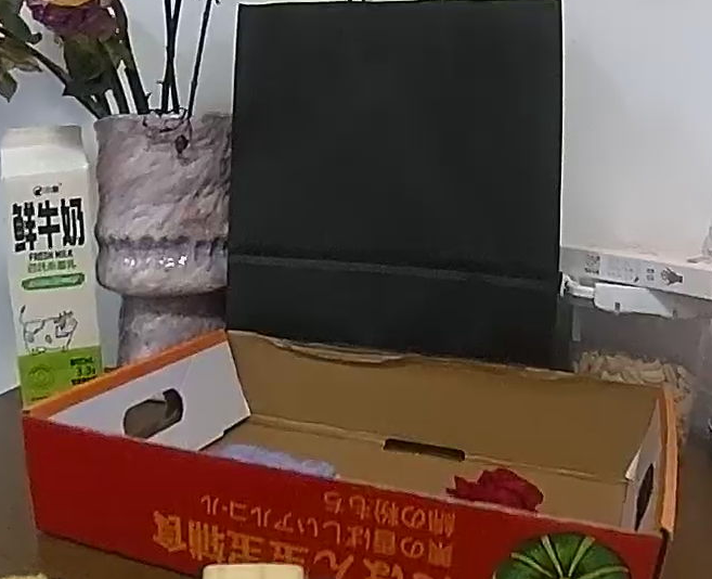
<question>Quick check: how far is the spot at pixel (94, 576) from the spot at pixel (92, 446)? Measure in cm. Roughly is fine.</question>
<answer>7</answer>
<question>Depth of the spot at pixel (92, 446) from the viewer? Measure in cm. Roughly is fine.</question>
<answer>38</answer>
<question>camera to the spot at pixel (253, 523) distance pls
Measure in cm. Roughly is fine.</question>
<answer>35</answer>
<question>Which object, the spot at pixel (94, 576) or the spot at pixel (650, 81), has more distance to the camera?</question>
<answer>spot at pixel (650, 81)</answer>
<question>How far is the spot at pixel (185, 394) from me, looking through this camera? Measure in cm. Roughly is fine.</question>
<answer>54</answer>
